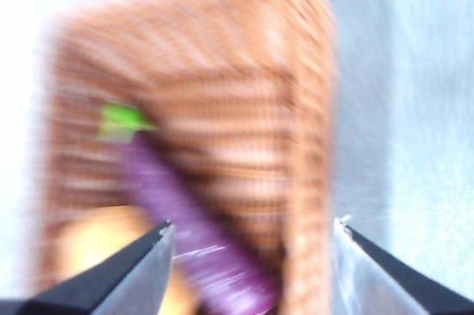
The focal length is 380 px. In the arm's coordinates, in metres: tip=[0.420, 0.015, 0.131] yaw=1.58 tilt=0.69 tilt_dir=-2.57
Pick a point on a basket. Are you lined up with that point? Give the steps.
Basket: pixel (309, 123)
Spot straight below the gripper: (304, 231)
Offset right in the picture ≈ 0.005 m
Offset up in the picture ≈ 0.050 m
Picture right, in the arm's axes = (cos(yaw), sin(yaw)) = (cos(1.58), sin(1.58)) = (-0.009, 1.000)
Picture up, in the arm's axes = (-sin(yaw), cos(yaw)) = (-1.000, -0.009)
Move = offset right × picture right + offset up × picture up = 0.005 × (-0.009, 1.000) + 0.050 × (-1.000, -0.009) = (-0.050, 0.005) m
New position = tip + move = (0.420, 0.015) + (-0.050, 0.005) = (0.370, 0.020) m
Length of the move = √((-0.050)² + 0.005²) = 0.050 m
Lined up (within 0.02 m)? 0.050 ≥ 0.02, so no
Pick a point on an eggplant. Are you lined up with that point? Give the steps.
Eggplant: pixel (199, 238)
Spot straight below the gripper: (304, 231)
Offset right in the picture ≈ -0.063 m
Offset up in the picture ≈ -0.004 m
Picture right, in the arm's axes = (cos(yaw), sin(yaw)) = (cos(1.58), sin(1.58)) = (-0.009, 1.000)
Picture up, in the arm's axes = (-sin(yaw), cos(yaw)) = (-1.000, -0.009)
Move = offset right × picture right + offset up × picture up = -0.063 × (-0.009, 1.000) + (-0.004) × (-1.000, -0.009) = (0.005, -0.063) m
New position = tip + move = (0.420, 0.015) + (0.005, -0.063) = (0.425, -0.048) m
Length of the move = √(0.005² + (-0.063)²) = 0.063 m
Lined up (within 0.02 m)? 0.063 ≥ 0.02, so no
